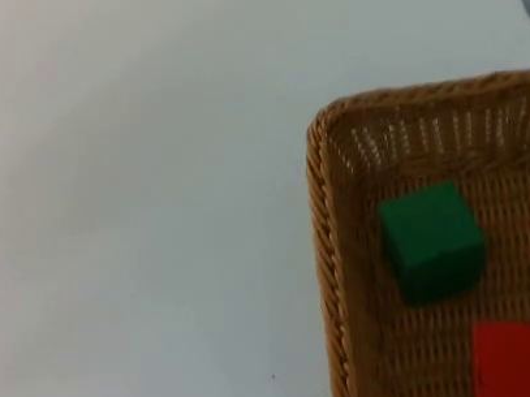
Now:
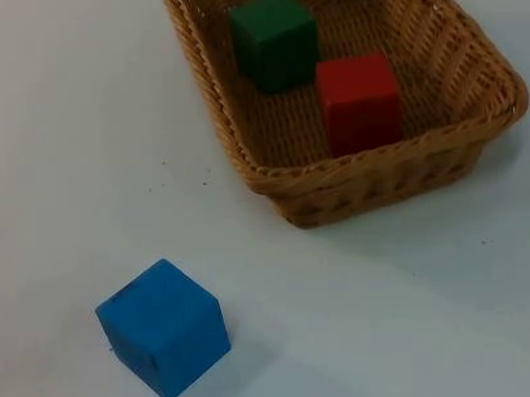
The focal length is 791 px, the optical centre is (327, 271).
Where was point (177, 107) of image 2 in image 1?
[302, 287]
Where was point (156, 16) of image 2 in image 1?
[301, 135]
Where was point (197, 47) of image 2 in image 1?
[332, 260]
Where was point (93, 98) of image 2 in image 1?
[210, 252]
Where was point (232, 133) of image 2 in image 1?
out of view
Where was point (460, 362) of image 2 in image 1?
out of view
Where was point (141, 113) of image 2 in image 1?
[260, 289]
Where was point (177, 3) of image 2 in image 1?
[321, 180]
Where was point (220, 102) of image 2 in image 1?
[345, 368]
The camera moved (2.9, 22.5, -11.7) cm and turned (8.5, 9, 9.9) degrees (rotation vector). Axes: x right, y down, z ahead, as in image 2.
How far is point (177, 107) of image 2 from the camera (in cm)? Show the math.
Same point in image 1: (302, 287)
Lens distortion: small
Without the rotation = (302, 287) rotated by (-8.5, -9, -9.9) degrees = (189, 422)
Shift in y = 422 − 107 = 315 px
Pixels from centre = 422 − 271 = 151 px
Depth = (focal length × move down − pixels from centre × move ahead) ÷ shift = (791 × 22.5 − 151 × (-11.7)) ÷ 315 = (17797.5 − (-1766.7)) ÷ 315 = 19564.2 ÷ 315 = 62.1 cm
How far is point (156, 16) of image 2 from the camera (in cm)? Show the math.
Same point in image 1: (301, 135)
Lens distortion: small
Without the rotation = (301, 135) rotated by (-8.5, -9, -9.9) degrees = (163, 269)
Shift in y = 269 − 16 = 253 px
Pixels from centre = 269 − 271 = -2 px
Depth = (focal length × move down − pixels from centre × move ahead) ÷ shift = (791 × 22.5 − (-2) × (-11.7)) ÷ 253 = (17797.5 − 23.4) ÷ 253 = 17774.1 ÷ 253 = 70.3 cm
